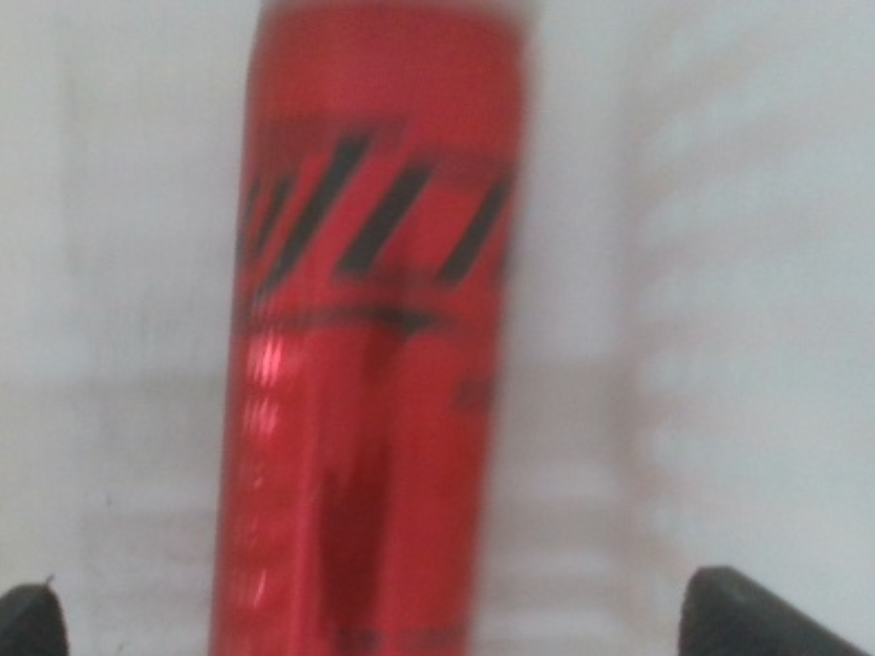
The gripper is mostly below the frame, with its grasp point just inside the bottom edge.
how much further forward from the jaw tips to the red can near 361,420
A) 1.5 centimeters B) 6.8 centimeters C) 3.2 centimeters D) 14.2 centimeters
B
